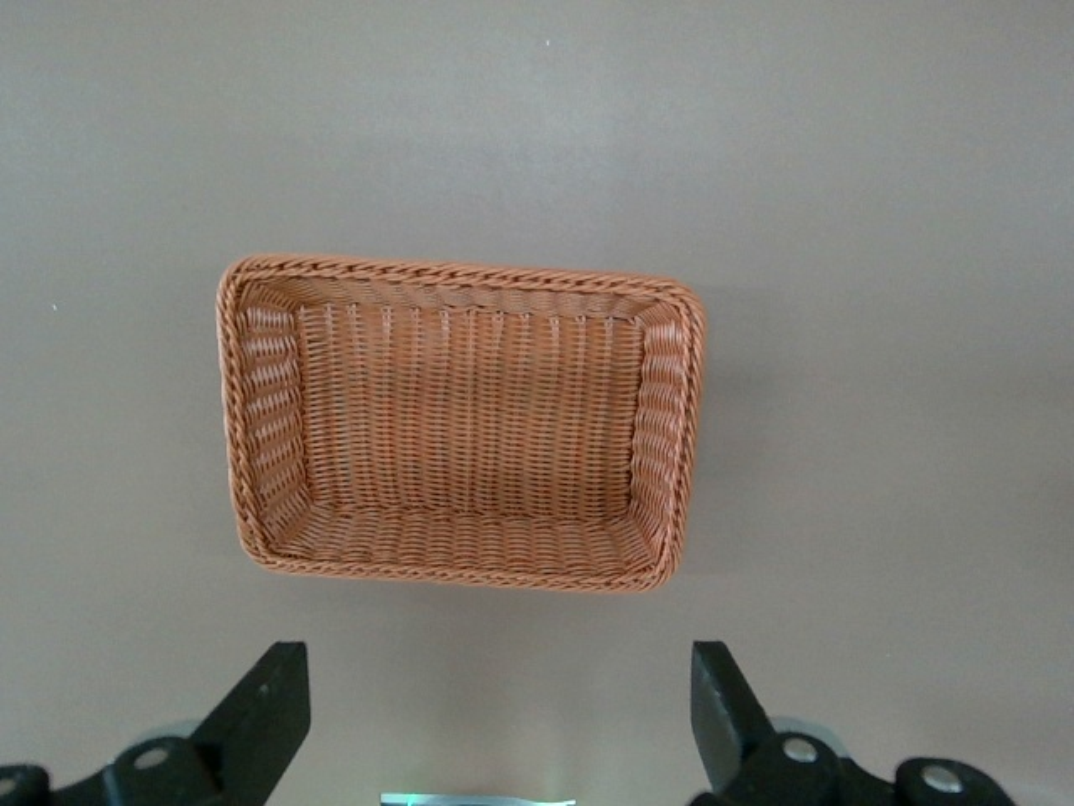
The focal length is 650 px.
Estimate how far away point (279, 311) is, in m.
0.49
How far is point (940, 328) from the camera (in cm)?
51.4
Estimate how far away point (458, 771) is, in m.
0.62
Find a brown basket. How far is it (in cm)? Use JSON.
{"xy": [453, 272], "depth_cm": 44.5}
